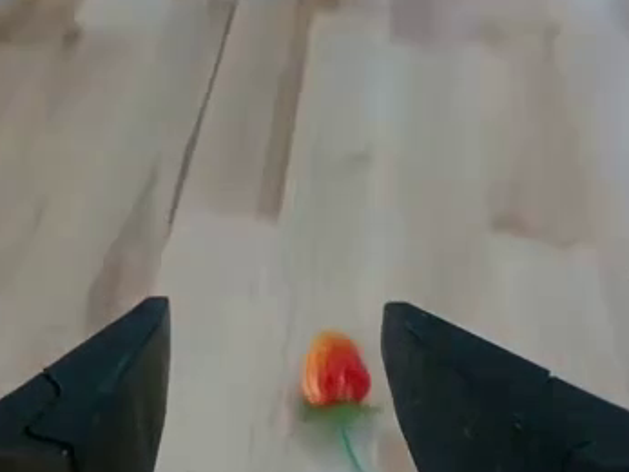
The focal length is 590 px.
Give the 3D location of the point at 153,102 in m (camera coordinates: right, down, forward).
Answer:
(-0.079, -0.065, 0.277)

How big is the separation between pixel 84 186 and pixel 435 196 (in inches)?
6.03

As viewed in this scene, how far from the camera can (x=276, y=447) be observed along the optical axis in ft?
0.63

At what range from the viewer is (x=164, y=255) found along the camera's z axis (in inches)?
8.99

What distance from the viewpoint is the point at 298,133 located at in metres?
0.28

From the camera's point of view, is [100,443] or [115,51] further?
[115,51]

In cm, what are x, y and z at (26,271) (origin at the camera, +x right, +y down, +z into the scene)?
(-11.2, 1.4, 21.4)

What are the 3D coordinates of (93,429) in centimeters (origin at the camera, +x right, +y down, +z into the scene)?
(-2.4, 2.1, 6.2)

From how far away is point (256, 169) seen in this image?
0.26 meters

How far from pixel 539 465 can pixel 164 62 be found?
10.81 inches

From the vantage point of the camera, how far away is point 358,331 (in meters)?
0.22

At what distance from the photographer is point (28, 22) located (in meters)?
0.30

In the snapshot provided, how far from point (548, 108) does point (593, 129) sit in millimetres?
23

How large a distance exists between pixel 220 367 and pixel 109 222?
78 mm

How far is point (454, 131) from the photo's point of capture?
0.29 metres

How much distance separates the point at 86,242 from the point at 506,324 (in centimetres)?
16.6

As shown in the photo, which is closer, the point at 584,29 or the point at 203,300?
the point at 203,300

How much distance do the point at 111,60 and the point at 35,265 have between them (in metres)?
0.13

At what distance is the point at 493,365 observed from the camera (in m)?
0.08

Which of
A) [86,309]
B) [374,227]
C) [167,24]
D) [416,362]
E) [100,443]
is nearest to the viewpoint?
[100,443]

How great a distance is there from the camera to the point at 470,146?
289mm

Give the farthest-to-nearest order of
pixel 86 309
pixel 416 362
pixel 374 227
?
pixel 374 227
pixel 86 309
pixel 416 362

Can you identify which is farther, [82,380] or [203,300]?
[203,300]
